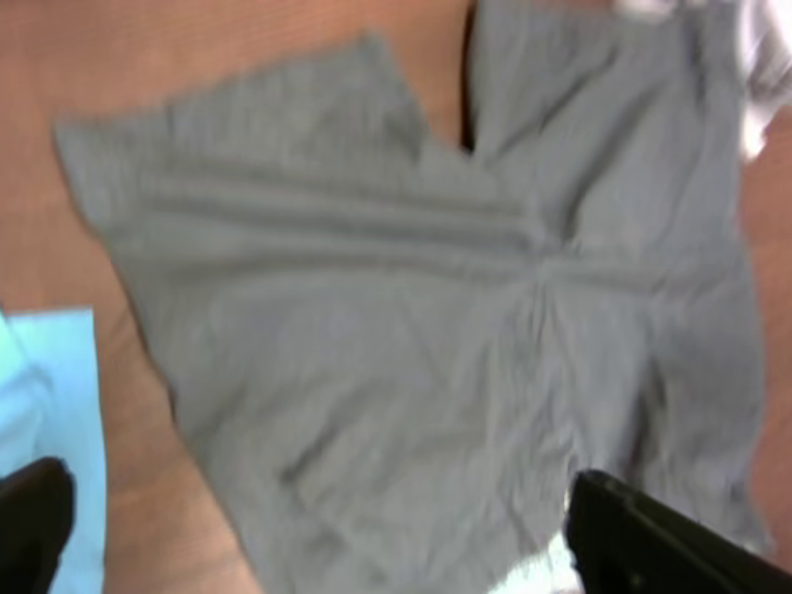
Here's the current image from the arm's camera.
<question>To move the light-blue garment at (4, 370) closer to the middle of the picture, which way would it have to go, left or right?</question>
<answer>right</answer>
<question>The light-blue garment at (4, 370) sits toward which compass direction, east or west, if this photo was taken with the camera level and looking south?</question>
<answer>east</answer>
